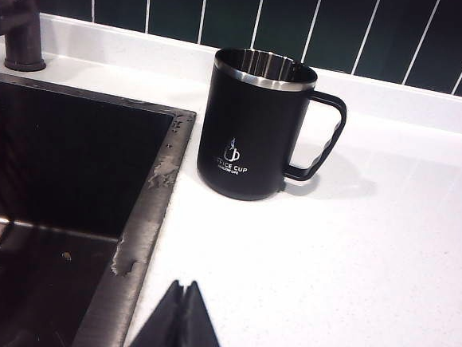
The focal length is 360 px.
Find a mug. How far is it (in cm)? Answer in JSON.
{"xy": [261, 91], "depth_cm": 26.0}
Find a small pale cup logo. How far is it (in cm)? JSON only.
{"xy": [231, 155], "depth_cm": 29.0}
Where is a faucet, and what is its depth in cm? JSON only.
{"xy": [9, 13], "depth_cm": 40.7}
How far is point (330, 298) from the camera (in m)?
0.236
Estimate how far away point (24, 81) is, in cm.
42.7
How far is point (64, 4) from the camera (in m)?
0.512
